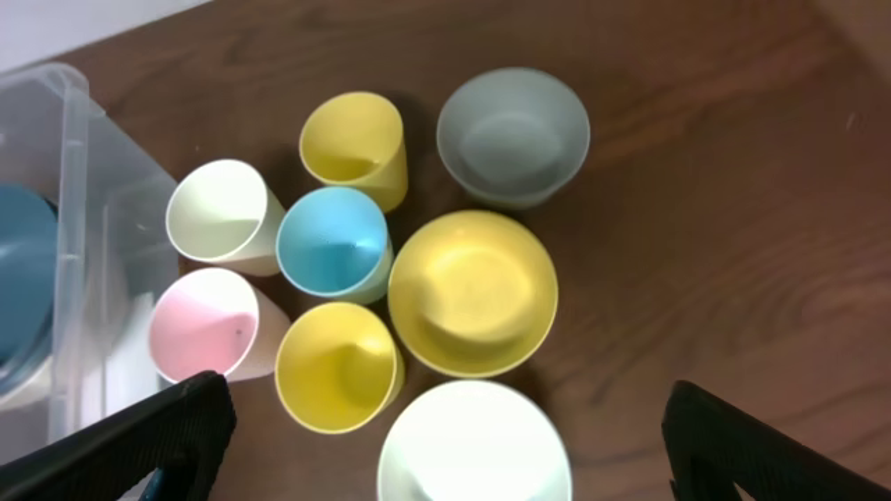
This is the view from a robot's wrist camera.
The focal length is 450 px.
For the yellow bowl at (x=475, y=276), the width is 4.7 in.
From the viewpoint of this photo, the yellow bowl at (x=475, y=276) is 14.4 in away.
